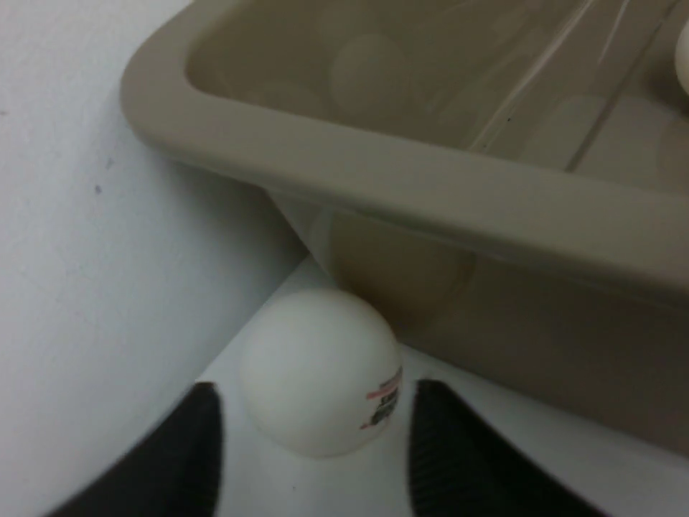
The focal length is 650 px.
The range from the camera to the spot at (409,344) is 183 millimeters.
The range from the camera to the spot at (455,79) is 221 millimeters.
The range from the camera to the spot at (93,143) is 144 millimeters.
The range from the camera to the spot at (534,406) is 168 millimeters.
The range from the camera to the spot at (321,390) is 123 millimeters.
